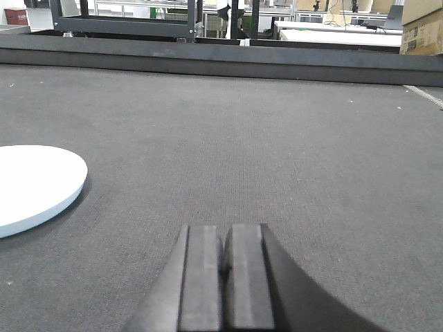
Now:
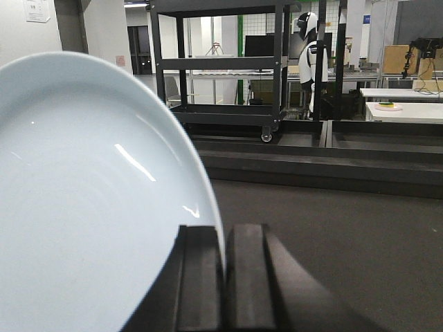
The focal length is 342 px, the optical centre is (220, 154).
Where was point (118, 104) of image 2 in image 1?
out of view
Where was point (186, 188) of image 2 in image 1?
out of view
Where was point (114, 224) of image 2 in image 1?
out of view
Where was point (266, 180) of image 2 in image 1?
[181, 70]
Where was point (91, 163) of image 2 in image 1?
out of view
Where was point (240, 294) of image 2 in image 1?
on the gripper
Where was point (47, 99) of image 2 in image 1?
out of view
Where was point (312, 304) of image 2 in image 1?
on the gripper
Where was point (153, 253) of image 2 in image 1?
out of view
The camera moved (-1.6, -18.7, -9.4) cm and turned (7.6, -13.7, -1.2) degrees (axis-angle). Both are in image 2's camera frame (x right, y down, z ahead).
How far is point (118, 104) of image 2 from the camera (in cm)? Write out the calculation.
Match in image 1: out of view, so can't triangulate
Depth ≈ 17.4 cm
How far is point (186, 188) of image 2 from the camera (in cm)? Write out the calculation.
Match in image 1: out of view, so can't triangulate
Depth ≈ 16.0 cm
